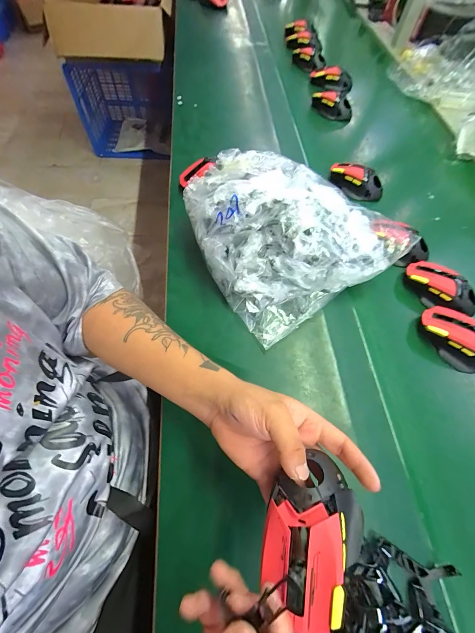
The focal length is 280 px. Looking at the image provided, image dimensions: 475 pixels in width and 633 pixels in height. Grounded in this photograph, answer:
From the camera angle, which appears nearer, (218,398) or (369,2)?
(218,398)

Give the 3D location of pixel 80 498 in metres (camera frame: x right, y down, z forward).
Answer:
(-0.157, 0.182, 0.269)

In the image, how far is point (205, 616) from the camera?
0.214 m

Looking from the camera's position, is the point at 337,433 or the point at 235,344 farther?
the point at 235,344

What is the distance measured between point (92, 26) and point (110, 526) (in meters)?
1.743

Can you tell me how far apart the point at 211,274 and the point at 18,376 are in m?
0.291

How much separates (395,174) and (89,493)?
3.650ft

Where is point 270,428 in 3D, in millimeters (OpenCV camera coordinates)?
(29, 99, 243)

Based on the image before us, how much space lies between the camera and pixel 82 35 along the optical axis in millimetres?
1143

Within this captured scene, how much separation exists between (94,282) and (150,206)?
4.405 feet

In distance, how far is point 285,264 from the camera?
415 mm

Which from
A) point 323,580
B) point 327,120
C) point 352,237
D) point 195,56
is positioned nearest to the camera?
point 323,580

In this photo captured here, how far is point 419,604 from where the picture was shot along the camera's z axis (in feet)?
0.899

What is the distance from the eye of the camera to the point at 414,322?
0.446 metres

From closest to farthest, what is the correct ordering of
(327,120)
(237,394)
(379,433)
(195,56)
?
(237,394) < (379,433) < (327,120) < (195,56)

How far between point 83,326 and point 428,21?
1146 mm

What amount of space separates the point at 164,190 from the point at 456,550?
5.533 feet

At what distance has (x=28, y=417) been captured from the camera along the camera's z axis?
9.07 inches

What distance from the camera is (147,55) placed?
3.767 feet

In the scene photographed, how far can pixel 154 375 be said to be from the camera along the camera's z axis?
0.324 meters

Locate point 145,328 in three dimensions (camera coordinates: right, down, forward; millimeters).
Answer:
(-114, 15, 338)

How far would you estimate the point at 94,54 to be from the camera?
3.849 feet

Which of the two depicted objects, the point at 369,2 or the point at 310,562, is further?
the point at 369,2
